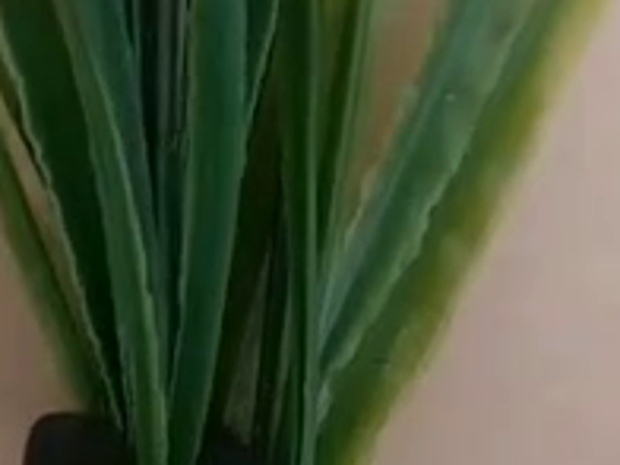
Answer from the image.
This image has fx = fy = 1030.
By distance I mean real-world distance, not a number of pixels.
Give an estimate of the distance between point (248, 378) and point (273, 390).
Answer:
0.003 m.
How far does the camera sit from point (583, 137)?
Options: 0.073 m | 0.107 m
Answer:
0.107 m
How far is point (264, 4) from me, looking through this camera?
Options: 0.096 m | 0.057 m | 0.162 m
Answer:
0.096 m
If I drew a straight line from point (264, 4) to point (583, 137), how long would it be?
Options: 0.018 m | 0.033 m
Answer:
0.033 m
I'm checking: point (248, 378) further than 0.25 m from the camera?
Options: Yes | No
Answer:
No
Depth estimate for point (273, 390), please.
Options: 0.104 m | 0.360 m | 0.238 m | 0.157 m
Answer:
0.104 m
